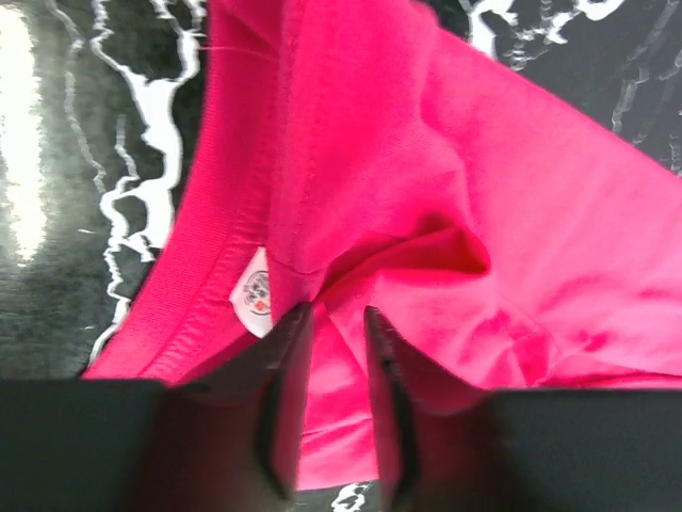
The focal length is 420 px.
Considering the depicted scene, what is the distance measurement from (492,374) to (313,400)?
9.5 centimetres

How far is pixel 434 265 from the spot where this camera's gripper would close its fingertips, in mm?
41

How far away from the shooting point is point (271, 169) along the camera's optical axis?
4.94 inches

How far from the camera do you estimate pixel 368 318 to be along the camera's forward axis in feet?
0.424

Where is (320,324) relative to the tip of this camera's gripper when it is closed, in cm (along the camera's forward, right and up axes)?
(0.5, -0.6, -0.5)

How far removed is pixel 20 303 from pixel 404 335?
5.25 inches

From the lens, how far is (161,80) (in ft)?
0.357

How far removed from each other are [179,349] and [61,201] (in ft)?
0.211

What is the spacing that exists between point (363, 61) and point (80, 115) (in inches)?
2.95

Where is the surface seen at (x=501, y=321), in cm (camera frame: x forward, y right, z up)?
(20.2, 7.7, -3.0)

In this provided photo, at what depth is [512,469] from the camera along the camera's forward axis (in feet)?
0.103

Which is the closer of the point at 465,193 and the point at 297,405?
the point at 297,405

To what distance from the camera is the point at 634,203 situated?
0.643ft

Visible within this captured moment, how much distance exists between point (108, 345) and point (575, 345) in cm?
24.3

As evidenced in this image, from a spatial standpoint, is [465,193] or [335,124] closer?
[335,124]

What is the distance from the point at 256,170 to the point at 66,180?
52 mm

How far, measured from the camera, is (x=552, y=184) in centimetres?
17.0

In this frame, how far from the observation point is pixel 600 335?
0.255 meters

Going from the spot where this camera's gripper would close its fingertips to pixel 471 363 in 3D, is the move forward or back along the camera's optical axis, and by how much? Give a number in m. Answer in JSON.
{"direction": "forward", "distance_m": 0.049}

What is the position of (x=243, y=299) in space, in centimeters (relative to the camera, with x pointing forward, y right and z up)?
(14.5, -3.4, -1.4)

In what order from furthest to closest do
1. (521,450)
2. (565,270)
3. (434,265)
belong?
(565,270), (434,265), (521,450)

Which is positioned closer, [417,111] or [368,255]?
[417,111]

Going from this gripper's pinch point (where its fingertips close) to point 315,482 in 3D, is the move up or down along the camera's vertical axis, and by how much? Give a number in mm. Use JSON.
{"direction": "down", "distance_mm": 92}

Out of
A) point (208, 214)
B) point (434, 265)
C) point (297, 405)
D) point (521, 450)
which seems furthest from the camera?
point (434, 265)

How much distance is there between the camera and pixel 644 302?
0.250 metres

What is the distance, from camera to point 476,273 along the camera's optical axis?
15.9 cm

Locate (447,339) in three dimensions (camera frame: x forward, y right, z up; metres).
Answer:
(0.176, 0.044, -0.034)
